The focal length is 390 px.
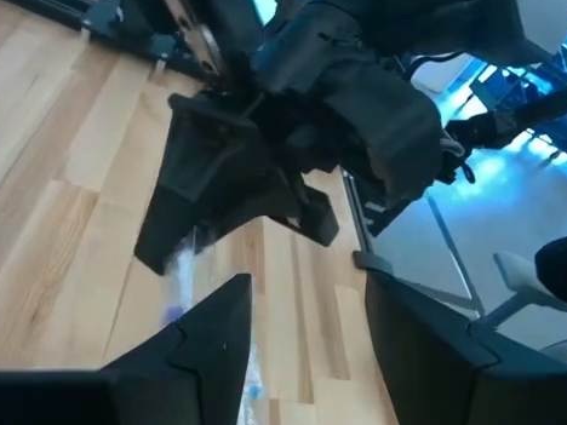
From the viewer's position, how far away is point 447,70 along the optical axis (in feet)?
12.84

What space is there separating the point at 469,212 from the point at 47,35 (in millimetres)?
2742

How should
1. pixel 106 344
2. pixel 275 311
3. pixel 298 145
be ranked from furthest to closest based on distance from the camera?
pixel 275 311, pixel 106 344, pixel 298 145

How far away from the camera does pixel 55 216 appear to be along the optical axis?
0.34 meters

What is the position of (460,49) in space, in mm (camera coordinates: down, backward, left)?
(-76, -184, -83)

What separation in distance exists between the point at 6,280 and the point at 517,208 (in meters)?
3.60

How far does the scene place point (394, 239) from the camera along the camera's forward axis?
2077 mm

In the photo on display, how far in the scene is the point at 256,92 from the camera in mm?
173

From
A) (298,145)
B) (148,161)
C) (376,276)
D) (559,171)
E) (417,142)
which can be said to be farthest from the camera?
(559,171)

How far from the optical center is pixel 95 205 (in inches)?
14.50

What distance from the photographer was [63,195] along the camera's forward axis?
0.36 m

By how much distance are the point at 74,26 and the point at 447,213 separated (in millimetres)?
2453

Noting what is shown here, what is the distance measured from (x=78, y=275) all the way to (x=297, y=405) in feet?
0.69

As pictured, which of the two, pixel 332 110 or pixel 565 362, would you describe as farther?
pixel 565 362

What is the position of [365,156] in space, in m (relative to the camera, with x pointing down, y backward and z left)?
(-0.026, -0.181, -0.038)

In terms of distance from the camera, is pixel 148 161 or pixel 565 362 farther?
pixel 565 362

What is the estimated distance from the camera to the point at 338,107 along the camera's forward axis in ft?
0.58

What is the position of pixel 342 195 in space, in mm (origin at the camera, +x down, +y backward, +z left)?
(-25, -585, -87)

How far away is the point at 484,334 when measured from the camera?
2.74 inches

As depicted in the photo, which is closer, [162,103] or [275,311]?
[275,311]

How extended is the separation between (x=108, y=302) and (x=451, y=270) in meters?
2.10

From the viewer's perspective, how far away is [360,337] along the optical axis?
1.359 ft

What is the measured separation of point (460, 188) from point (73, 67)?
292.6 centimetres
